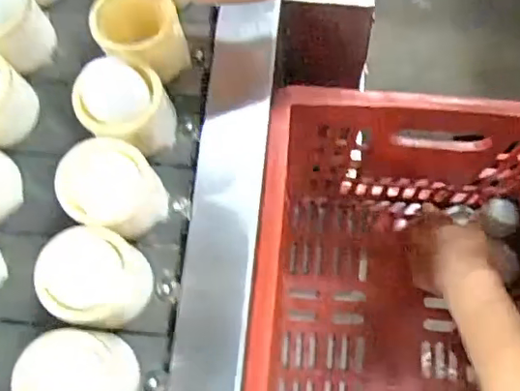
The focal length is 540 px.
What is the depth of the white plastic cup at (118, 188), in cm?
38.2
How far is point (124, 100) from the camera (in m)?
0.376
